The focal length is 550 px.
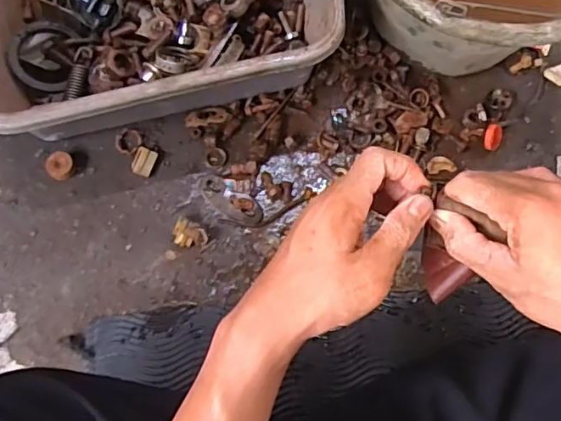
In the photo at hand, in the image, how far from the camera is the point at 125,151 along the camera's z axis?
21.48 inches

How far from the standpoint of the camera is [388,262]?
0.32m

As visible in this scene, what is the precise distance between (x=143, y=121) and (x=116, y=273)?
149mm

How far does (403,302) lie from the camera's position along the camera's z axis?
0.52 metres

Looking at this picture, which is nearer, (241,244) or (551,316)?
(551,316)

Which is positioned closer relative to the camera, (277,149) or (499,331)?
(499,331)

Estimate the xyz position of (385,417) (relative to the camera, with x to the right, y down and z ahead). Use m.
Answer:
(0.087, 0.166, 0.477)

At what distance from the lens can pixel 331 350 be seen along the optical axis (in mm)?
500

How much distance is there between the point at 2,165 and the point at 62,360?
0.641ft

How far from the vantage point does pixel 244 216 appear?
53.6cm

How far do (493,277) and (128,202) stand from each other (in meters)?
0.34

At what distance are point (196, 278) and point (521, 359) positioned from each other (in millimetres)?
283

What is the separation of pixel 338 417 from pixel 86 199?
301 mm

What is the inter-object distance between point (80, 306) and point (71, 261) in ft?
0.14

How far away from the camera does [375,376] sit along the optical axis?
0.49 metres

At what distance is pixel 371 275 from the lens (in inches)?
12.31

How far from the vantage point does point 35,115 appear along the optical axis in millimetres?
428

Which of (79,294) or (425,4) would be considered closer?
(425,4)

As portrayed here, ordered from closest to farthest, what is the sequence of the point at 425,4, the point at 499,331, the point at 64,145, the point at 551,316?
1. the point at 551,316
2. the point at 425,4
3. the point at 499,331
4. the point at 64,145

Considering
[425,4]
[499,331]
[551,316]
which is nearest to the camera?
[551,316]

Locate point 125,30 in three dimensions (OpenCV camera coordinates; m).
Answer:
(-0.153, -0.180, 0.526)

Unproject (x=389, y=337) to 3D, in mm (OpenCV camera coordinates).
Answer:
(99, 110, 509)

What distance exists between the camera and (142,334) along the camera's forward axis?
0.51 m
